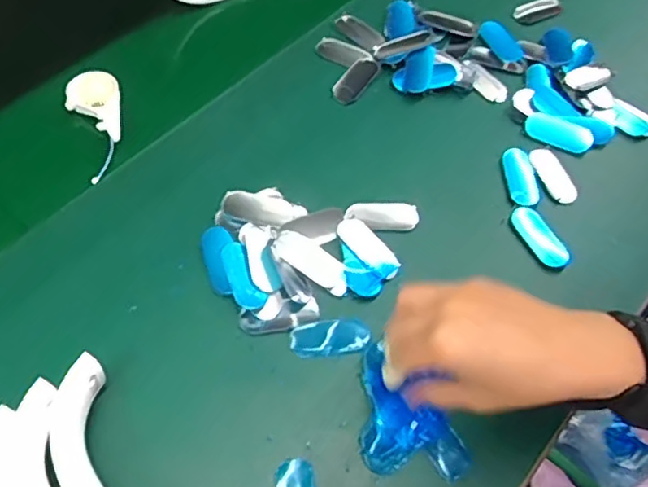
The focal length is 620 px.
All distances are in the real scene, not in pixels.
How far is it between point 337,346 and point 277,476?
9.7 cm

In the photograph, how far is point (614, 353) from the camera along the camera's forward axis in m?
0.349

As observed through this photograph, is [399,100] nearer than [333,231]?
No

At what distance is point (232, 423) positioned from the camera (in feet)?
1.374

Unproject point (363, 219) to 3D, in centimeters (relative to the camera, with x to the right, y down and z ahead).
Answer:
(3.1, -1.9, 49.1)

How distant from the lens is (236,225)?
1.611 feet

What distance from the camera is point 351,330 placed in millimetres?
450

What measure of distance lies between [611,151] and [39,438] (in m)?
0.499

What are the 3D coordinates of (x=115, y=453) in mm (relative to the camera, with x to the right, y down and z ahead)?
(-136, 136, 401)

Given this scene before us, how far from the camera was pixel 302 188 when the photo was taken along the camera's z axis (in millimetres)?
515

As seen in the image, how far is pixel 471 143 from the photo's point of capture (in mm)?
554

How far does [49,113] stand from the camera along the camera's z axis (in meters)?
0.581

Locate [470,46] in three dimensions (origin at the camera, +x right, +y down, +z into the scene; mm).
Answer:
(142, -192, 604)

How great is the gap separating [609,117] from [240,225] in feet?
1.119

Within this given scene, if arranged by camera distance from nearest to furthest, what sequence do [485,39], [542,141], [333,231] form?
[333,231], [542,141], [485,39]

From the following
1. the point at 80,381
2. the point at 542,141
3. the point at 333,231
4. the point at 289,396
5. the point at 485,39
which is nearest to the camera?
the point at 80,381

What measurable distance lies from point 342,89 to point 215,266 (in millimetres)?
208

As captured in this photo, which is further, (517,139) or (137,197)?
(517,139)

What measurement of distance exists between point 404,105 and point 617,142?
190 mm

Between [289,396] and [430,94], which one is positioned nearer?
[289,396]

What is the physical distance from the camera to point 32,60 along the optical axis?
227.1 cm

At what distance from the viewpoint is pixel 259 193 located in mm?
505

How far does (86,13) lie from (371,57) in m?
1.981
